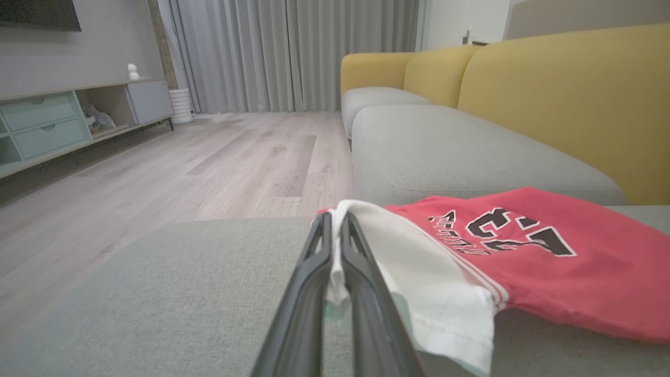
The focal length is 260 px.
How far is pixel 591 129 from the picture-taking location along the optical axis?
66.4 cm

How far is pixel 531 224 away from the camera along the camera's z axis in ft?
0.923

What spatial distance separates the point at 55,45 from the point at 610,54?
2955 mm

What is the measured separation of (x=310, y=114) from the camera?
3.217m

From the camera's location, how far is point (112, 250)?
2.863 feet

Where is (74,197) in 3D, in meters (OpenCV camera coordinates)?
(-1.328, -0.012, 1.248)

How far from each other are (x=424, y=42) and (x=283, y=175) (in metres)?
2.491

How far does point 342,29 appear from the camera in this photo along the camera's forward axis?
304.1cm

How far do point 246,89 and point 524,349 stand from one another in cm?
373.0

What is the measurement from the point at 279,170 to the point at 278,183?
0.177 m

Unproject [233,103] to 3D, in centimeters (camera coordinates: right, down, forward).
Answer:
(-134.2, -127.2, 338.4)

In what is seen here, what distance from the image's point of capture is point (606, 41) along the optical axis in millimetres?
640

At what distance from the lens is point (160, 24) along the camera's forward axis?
2.430m

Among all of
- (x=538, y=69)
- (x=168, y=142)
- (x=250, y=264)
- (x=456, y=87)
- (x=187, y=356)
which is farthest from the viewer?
(x=168, y=142)

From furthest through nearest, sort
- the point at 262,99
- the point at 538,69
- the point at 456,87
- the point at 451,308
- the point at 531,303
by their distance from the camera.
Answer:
the point at 262,99, the point at 456,87, the point at 538,69, the point at 531,303, the point at 451,308

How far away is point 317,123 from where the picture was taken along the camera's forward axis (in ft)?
8.823

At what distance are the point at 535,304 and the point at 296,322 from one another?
0.544 feet

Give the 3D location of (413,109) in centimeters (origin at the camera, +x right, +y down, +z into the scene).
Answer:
(37.5, -43.0, 122.1)

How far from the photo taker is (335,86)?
3322 millimetres

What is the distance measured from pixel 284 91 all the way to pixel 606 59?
321.0 cm

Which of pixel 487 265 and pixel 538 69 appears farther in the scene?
pixel 538 69

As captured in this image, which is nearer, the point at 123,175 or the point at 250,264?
the point at 250,264

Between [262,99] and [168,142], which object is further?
[262,99]
